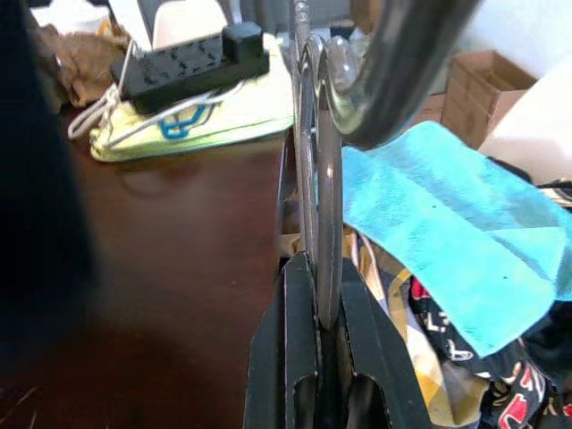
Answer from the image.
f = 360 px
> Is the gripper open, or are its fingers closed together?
The gripper's fingers appear to be closed together.
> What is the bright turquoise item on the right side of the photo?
A cloth or towel.
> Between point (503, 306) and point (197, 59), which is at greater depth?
point (197, 59)
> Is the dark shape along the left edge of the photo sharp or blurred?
Blurred and out of focus.
